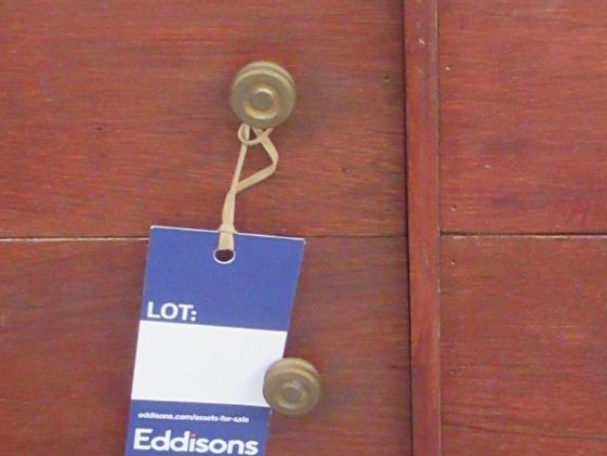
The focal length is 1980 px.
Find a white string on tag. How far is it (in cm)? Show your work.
Location: (242, 186)
Edge pixels: (218, 257), (261, 130)
Apparent size = sqrt((261 - 218)**2 + (257 - 130)**2) = 134 px
Real size ~ 6.5 cm
Distance = focal length * real size / apparent size = 1980 * 6.5 / 134 = 96.0 cm
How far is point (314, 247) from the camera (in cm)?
98.9
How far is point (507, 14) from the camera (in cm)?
91.9
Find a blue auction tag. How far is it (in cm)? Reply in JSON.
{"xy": [208, 354], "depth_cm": 101.2}
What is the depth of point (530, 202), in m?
0.964
